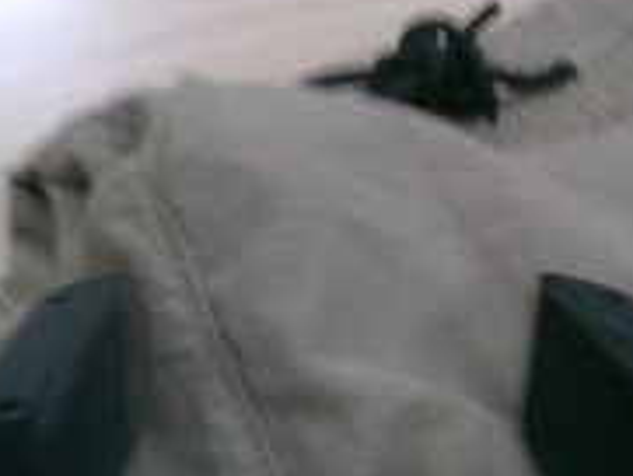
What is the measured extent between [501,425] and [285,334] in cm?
3.4

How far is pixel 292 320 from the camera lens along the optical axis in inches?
4.53

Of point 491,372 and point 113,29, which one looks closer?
point 491,372

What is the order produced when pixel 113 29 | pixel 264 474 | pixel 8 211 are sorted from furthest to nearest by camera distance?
pixel 113 29 → pixel 8 211 → pixel 264 474

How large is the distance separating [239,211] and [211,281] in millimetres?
16

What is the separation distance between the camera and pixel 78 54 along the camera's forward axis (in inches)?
8.13

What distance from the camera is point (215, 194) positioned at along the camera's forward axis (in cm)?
13.2

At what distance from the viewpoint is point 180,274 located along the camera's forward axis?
0.12m

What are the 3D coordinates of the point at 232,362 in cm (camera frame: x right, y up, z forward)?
(-1.2, -1.8, 11.0)

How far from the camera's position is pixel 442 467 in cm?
10.2

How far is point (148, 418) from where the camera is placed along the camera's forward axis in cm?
10.4

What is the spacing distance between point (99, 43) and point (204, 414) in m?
0.14

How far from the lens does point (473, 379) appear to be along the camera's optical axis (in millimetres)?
122

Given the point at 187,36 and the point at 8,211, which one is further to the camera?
the point at 187,36

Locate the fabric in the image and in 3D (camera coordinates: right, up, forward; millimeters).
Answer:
[302, 442], at (-2, -28, 101)

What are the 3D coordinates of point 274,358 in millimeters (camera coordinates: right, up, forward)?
(-6, -18, 110)

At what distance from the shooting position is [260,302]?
0.12 m
